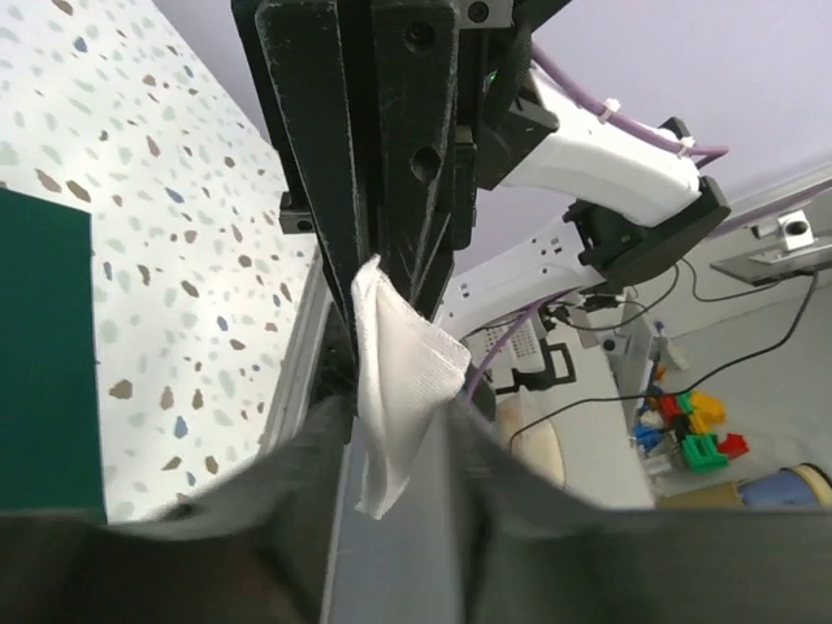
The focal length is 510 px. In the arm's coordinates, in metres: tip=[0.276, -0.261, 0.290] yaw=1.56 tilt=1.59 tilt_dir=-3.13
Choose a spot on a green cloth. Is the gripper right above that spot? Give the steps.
Green cloth: at (50, 451)
Where the gripper would land: left of the picture
Offset right in the picture ≈ 0.020 m
Offset up in the picture ≈ 0.075 m
Picture right, in the arm's axes = (cos(yaw), sin(yaw)) = (cos(1.56), sin(1.56)) = (0.011, 1.000)
Picture up, in the arm's axes = (-sin(yaw), cos(yaw)) = (-1.000, 0.011)
Move = offset right · picture right + offset up · picture up = 0.020 · (0.011, 1.000) + 0.075 · (-1.000, 0.011) = (-0.075, 0.021) m
Goal = tip + move = (0.276, -0.261) + (-0.075, 0.021) = (0.201, -0.240) m
Length of the move = √((-0.075)² + 0.021²) = 0.078 m
Lined up (within 0.02 m)? 0.078 ≥ 0.02, so no
